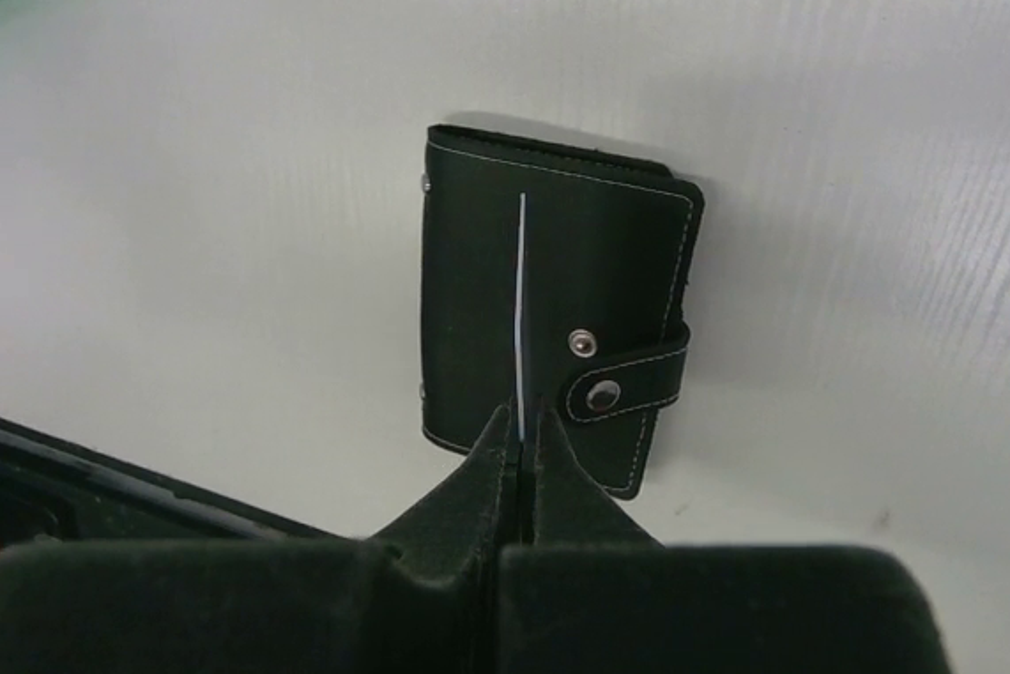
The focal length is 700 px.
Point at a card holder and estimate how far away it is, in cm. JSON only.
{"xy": [612, 223], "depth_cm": 18.5}
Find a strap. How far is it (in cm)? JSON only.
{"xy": [641, 379], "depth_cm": 18.8}
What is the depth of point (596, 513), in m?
0.087
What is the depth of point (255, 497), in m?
0.315
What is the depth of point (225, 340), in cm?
27.5
